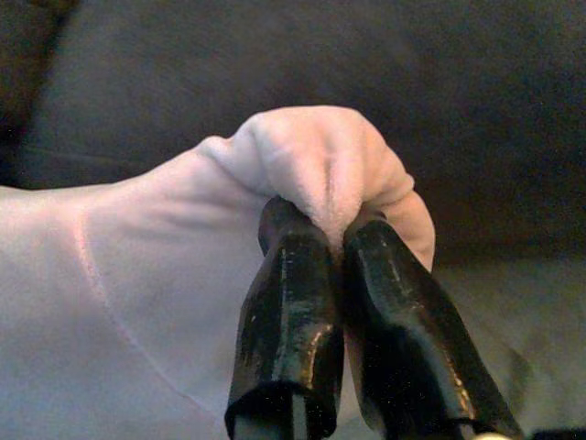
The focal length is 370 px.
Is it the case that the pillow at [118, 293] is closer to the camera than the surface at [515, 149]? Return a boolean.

true

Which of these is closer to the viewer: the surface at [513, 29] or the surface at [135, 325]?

the surface at [135, 325]

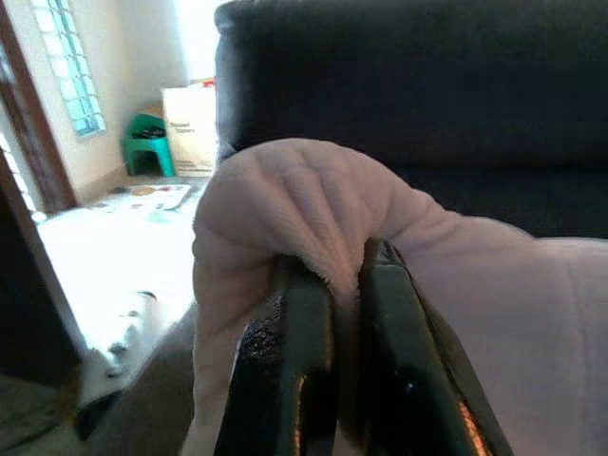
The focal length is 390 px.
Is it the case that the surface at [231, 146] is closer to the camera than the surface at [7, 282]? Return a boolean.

true

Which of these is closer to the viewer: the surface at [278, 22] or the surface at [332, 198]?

the surface at [332, 198]

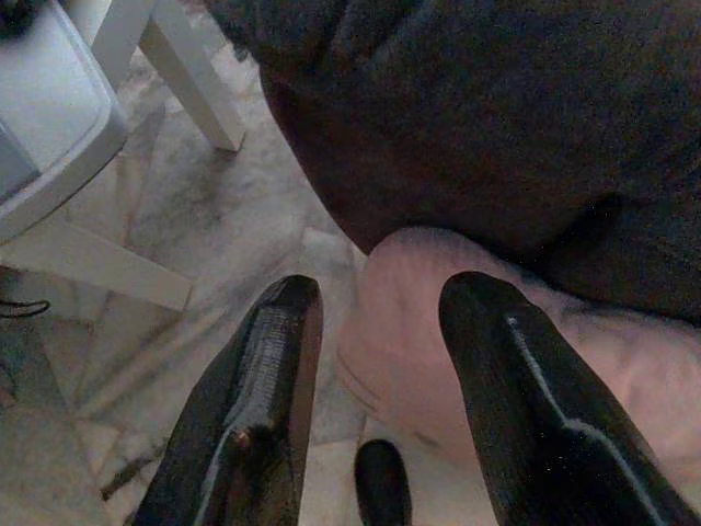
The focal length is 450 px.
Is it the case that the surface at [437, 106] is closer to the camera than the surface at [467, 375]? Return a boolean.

false

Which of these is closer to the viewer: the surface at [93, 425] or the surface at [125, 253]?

the surface at [125, 253]

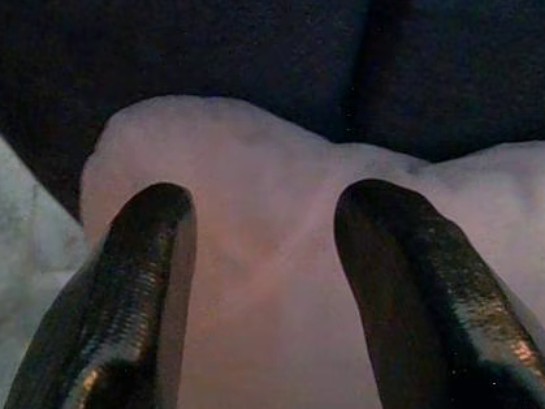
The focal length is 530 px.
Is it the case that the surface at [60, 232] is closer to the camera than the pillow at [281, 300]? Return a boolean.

false

